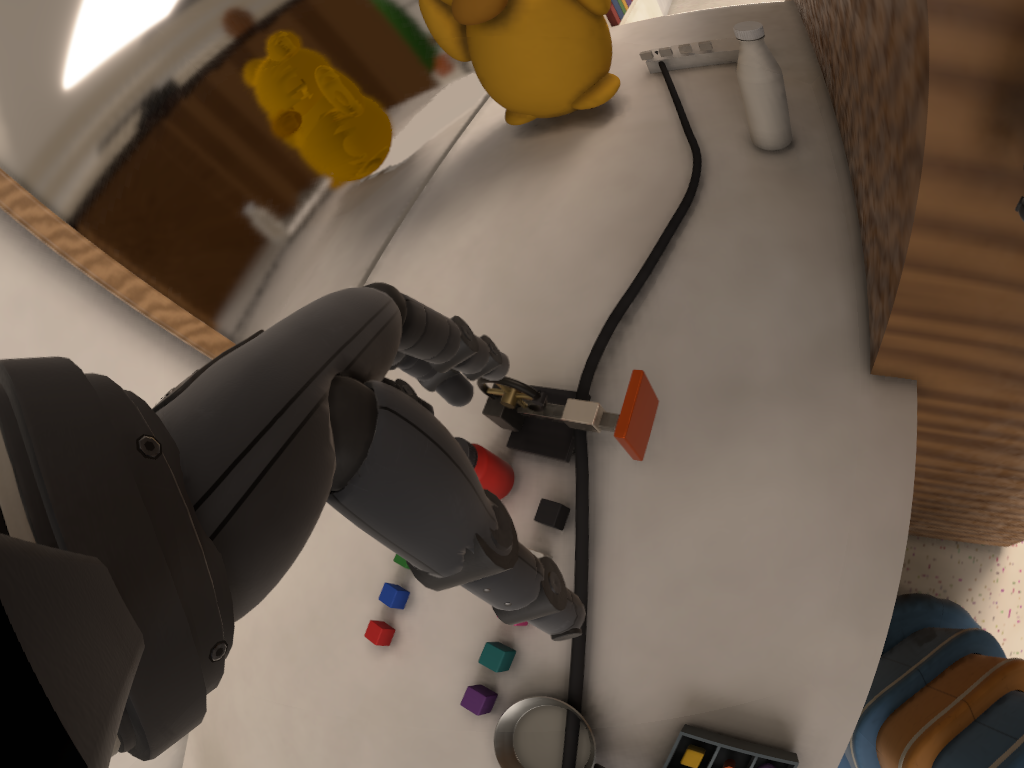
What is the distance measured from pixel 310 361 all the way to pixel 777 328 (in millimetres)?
530

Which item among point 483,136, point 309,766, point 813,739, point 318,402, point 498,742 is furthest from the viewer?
point 483,136

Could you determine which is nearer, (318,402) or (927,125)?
(318,402)

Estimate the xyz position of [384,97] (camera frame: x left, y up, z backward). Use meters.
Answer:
(0.337, 0.757, -0.969)

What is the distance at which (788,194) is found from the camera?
0.535 m

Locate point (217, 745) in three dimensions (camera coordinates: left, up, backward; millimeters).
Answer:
(634, -778, -574)

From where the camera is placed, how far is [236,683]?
2.062 feet

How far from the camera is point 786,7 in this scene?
2.551 feet

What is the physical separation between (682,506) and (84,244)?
0.992 metres

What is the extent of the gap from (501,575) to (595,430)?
374mm

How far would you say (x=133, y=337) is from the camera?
2.054 ft

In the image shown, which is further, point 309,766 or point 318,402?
point 309,766

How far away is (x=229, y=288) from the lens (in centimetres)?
75.6

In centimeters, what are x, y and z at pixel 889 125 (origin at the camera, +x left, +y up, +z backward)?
(-31.3, 21.4, -22.7)

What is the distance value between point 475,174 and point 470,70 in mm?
544

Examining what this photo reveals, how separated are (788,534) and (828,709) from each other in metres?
0.188

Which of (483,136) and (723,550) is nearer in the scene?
(723,550)

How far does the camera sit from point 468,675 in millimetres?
453

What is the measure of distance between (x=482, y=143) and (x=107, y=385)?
1225 mm

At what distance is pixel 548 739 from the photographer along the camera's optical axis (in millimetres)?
367

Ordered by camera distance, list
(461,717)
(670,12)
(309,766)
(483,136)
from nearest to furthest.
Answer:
(461,717), (309,766), (483,136), (670,12)

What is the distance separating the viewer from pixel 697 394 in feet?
1.590

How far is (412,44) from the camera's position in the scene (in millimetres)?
995
